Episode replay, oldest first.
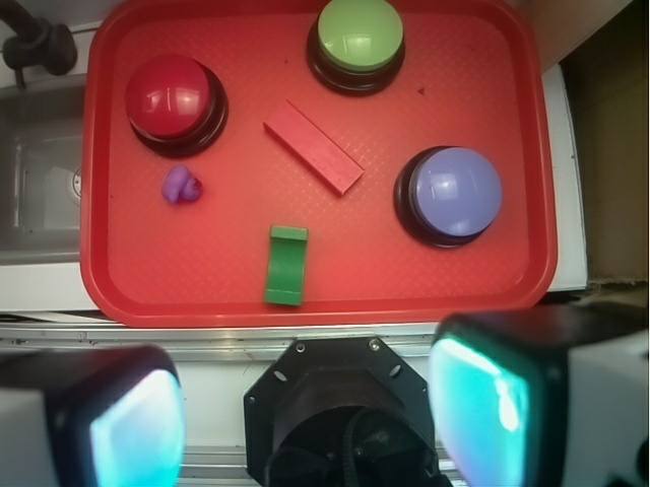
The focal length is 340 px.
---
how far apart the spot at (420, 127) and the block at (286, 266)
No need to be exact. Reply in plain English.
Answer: The 3D distance between the spot at (420, 127) and the block at (286, 266) comes to 174 millimetres.
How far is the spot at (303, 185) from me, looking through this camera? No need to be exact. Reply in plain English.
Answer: The z-distance from the camera to the spot at (303, 185) is 294 millimetres.
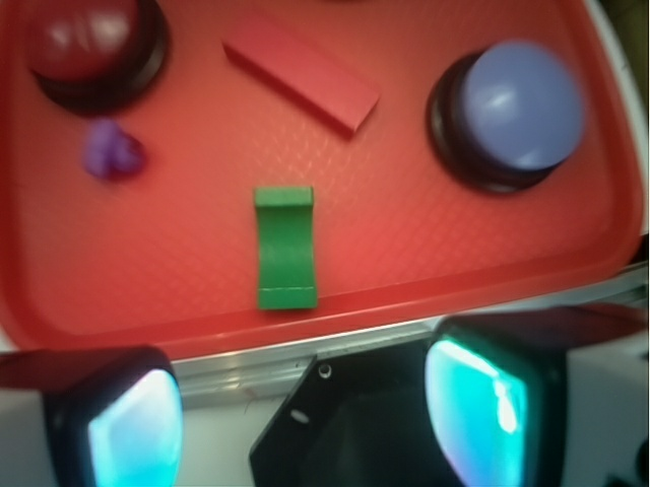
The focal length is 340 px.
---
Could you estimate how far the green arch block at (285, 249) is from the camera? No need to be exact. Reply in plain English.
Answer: The z-distance from the camera to the green arch block at (285, 249) is 179 millimetres.
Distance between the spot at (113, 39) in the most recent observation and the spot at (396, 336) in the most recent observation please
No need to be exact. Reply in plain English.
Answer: As the crow flies, the spot at (113, 39) in the most recent observation to the spot at (396, 336) in the most recent observation is 224 millimetres.
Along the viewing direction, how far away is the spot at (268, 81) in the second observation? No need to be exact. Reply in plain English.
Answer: Seen from the camera, the spot at (268, 81) in the second observation lies at a depth of 198 millimetres.
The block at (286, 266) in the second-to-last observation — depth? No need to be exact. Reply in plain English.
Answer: The range from the camera to the block at (286, 266) in the second-to-last observation is 274 millimetres.
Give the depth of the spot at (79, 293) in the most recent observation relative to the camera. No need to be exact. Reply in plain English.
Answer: Along the camera's viewing axis, the spot at (79, 293) in the most recent observation is 193 millimetres out.
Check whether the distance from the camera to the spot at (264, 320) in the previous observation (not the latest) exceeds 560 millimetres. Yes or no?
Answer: No
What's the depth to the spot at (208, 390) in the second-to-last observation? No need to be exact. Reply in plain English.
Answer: Looking through the camera, the spot at (208, 390) in the second-to-last observation is about 278 millimetres away.
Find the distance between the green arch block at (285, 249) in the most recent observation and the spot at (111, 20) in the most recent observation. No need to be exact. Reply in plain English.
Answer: The straight-line distance between the green arch block at (285, 249) in the most recent observation and the spot at (111, 20) in the most recent observation is 157 millimetres.
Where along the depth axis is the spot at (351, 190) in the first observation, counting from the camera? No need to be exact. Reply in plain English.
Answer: The camera is separated from the spot at (351, 190) in the first observation by 294 millimetres.
